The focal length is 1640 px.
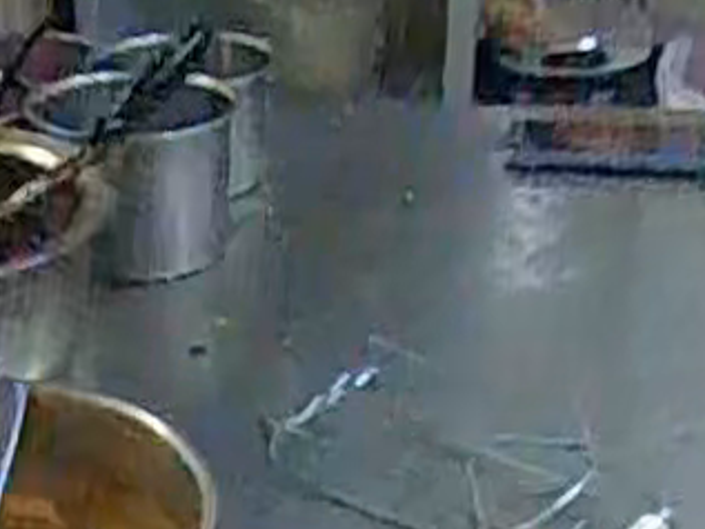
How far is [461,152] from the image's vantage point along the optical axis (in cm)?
126.0

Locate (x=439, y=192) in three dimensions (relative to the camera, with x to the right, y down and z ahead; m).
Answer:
(0.066, -0.055, 1.294)

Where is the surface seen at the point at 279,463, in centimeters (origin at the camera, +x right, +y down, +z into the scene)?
(-3.6, 9.7, 80.2)

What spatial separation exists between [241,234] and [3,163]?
0.873ft

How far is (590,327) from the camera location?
1.257 m

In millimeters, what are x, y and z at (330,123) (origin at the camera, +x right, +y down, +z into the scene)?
(-17, -100, 1188)

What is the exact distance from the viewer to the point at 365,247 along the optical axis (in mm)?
1270

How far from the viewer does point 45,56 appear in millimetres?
1174

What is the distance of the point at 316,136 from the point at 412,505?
419 millimetres

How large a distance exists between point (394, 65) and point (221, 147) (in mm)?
229

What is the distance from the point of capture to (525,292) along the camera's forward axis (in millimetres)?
1225

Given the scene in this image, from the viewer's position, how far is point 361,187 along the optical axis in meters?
1.259

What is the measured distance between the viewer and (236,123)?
1.070 metres

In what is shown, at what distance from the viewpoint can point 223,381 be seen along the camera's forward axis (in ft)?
3.255

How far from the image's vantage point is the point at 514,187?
1178 mm

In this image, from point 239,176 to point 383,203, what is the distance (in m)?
0.190

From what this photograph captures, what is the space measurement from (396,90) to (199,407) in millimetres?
387
